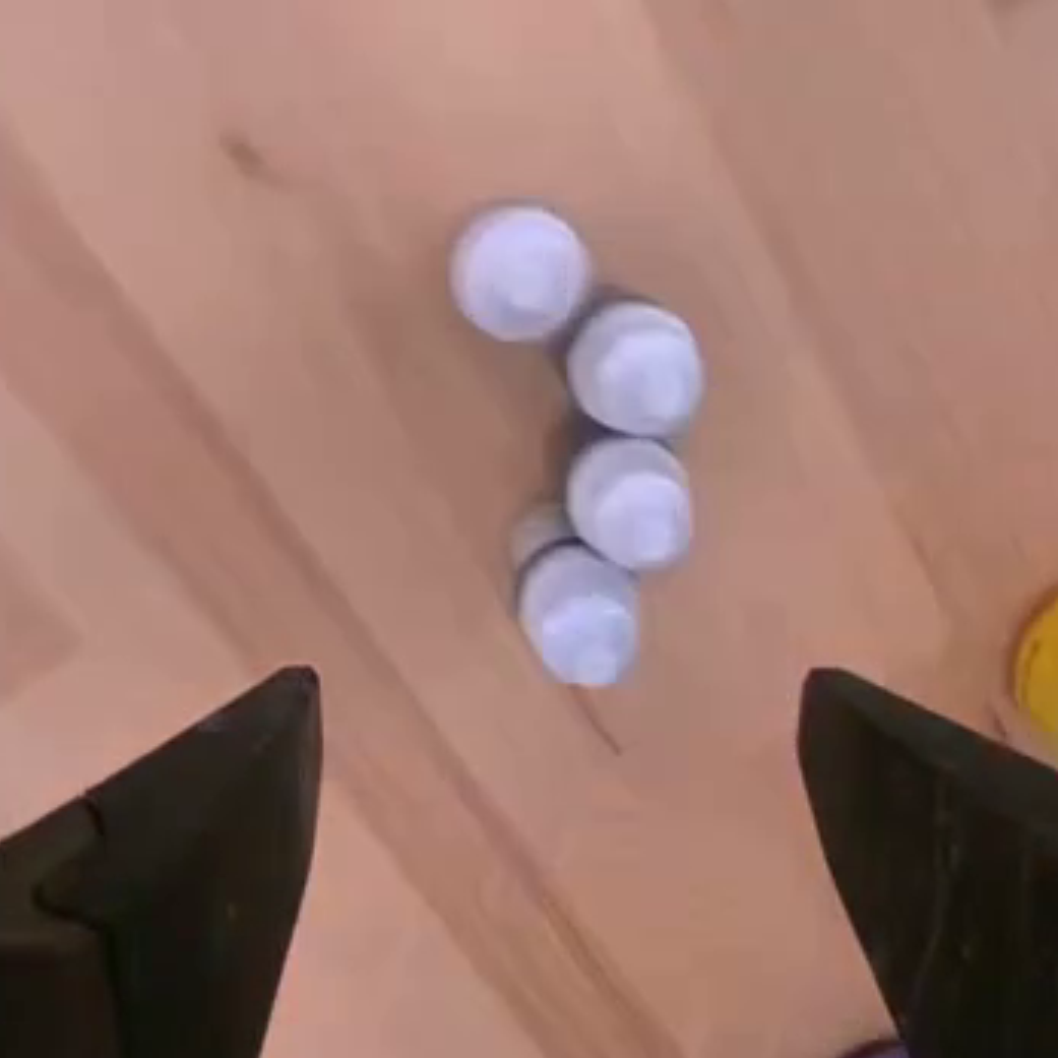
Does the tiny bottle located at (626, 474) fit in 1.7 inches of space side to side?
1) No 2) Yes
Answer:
2)
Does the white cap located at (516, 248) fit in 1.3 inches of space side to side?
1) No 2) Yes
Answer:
2)
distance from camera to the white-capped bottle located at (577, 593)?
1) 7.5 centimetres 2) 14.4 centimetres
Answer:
2)
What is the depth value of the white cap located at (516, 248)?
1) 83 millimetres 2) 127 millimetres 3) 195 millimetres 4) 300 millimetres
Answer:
2)
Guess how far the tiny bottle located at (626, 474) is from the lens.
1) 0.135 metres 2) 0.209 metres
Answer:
1)
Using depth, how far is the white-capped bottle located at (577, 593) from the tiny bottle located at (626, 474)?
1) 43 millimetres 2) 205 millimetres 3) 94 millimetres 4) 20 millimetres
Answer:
4)
